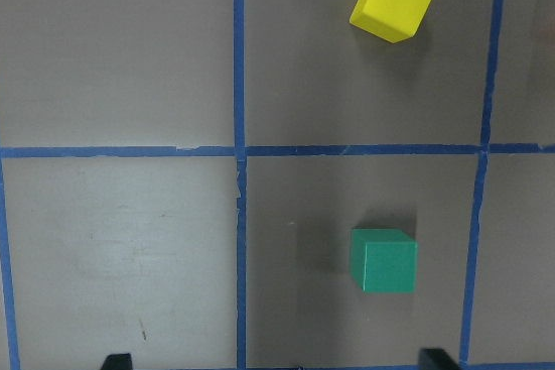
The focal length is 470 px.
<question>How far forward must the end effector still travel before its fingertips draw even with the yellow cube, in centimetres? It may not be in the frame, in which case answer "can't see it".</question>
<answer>25.0</answer>
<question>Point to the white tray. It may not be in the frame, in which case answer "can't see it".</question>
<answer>can't see it</answer>
